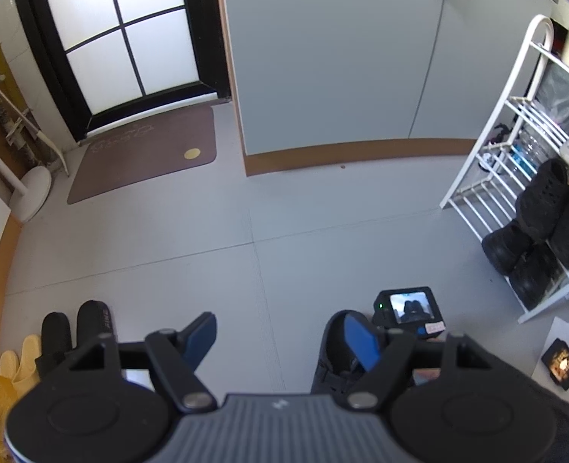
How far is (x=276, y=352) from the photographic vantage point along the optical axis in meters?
0.529

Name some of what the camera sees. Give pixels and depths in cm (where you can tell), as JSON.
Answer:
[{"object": "brown doormat", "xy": [142, 154], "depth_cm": 92.2}, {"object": "white shoe rack", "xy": [511, 195]}, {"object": "glass door", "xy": [131, 47]}, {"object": "grey cabinet", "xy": [340, 66], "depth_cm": 56.1}]

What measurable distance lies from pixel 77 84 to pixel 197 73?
0.529m

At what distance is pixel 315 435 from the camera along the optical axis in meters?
0.048

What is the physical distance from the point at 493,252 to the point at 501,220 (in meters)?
0.259

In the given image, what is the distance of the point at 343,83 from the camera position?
600 mm

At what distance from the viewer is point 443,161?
0.870 metres

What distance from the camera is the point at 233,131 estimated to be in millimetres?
961

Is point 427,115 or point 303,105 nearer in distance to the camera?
point 303,105

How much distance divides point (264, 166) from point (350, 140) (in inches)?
10.13

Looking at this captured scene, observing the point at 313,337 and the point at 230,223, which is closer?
the point at 313,337

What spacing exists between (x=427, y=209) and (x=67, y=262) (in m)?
1.093

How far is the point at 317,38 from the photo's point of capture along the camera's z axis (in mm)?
494

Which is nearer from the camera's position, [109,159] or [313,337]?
[313,337]

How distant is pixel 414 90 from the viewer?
637 mm

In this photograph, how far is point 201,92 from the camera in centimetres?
104.9

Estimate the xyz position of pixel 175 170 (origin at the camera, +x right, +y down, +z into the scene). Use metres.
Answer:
(-0.352, -0.201, 0.851)

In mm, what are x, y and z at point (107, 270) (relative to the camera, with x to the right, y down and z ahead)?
(-481, 100, 647)
